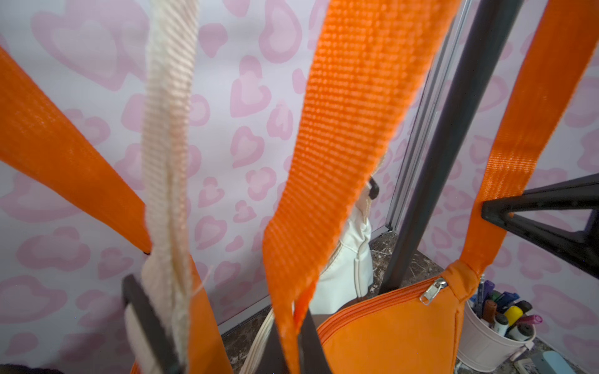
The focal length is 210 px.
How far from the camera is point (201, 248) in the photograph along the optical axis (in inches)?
14.54

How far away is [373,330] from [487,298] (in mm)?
271

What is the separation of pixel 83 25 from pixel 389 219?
783 mm

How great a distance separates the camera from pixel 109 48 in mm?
216

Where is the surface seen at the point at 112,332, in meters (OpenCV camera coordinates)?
(-0.299, 0.227, 0.346)

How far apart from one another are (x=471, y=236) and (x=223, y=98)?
0.332 m

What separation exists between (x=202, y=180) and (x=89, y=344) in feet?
1.012

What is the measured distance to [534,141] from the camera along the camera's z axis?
0.506 ft

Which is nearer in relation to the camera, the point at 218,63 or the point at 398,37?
the point at 398,37

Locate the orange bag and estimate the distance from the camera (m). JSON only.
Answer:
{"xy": [389, 330], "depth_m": 0.252}

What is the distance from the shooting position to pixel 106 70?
0.221m

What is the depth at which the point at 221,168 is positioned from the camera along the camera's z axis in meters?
0.331

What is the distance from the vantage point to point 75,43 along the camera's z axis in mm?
202

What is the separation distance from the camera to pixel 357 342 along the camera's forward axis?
0.241 m

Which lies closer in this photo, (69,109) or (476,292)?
(69,109)

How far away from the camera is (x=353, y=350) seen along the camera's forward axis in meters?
0.237

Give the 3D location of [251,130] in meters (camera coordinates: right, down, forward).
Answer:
(-0.066, -0.083, 0.332)
